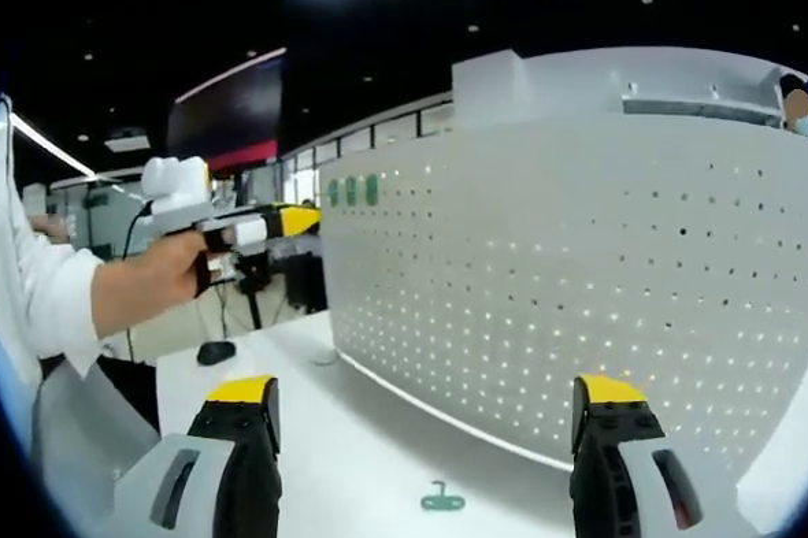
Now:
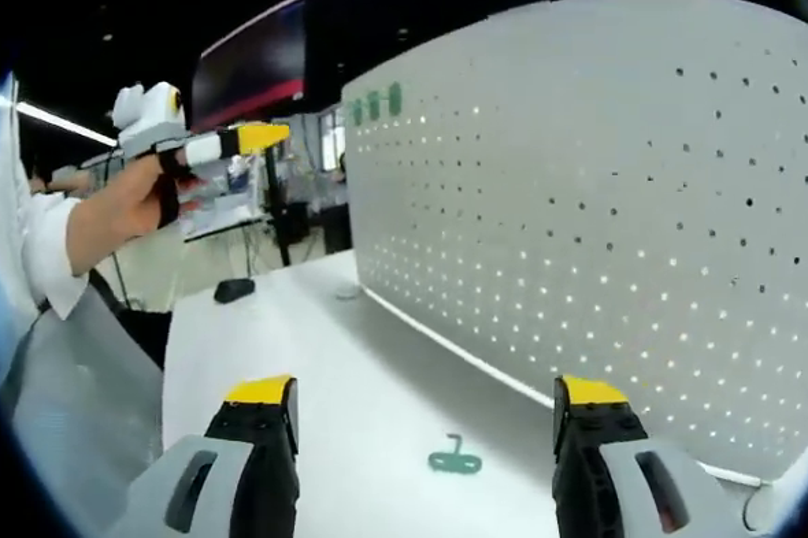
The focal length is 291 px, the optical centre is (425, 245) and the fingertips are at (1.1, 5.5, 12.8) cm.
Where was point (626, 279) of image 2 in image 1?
[601, 338]
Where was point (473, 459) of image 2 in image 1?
[458, 499]
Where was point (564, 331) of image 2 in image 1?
[548, 383]
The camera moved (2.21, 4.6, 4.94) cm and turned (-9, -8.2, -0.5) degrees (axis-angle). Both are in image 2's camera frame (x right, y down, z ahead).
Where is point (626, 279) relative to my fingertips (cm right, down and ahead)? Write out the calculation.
Same point in image 1: (601, 338)
Lens distortion: too large to triangulate
Estimated depth ≈ 17.2 cm
Right of the camera ≈ 14.5 cm
Down from the camera ≈ 2.5 cm
Offset = (right, down, depth) − fingertips = (14.5, 2.5, 17.2) − (1.1, 5.5, 12.8) = (13.4, -3.0, 4.4) cm
Between the fingers? no
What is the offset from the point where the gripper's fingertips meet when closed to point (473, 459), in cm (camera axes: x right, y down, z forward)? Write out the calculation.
Same point in image 1: (458, 499)
Lens distortion: too large to triangulate
Estimated depth ≈ 18.1 cm
Right of the camera ≈ 3.8 cm
Down from the camera ≈ 16.9 cm
Offset = (right, down, depth) − fingertips = (3.8, 16.9, 18.1) − (1.1, 5.5, 12.8) = (2.7, 11.4, 5.3) cm
Between the fingers? no
